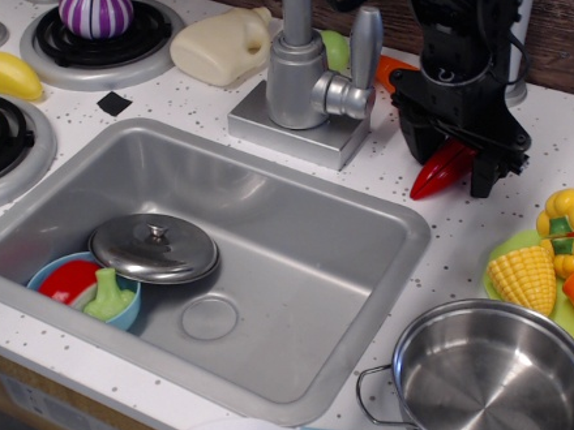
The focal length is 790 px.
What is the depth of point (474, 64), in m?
0.438
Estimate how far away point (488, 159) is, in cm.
48.6
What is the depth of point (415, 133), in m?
0.523
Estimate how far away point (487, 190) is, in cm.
51.5
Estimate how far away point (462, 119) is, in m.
0.475
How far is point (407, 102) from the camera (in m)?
0.515
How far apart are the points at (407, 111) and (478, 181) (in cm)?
6.4
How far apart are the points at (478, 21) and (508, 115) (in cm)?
8.1
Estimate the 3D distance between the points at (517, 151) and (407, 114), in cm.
7.7
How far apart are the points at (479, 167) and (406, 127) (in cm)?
5.8
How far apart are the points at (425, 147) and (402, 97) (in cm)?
4.4
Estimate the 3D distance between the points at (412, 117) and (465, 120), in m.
0.047
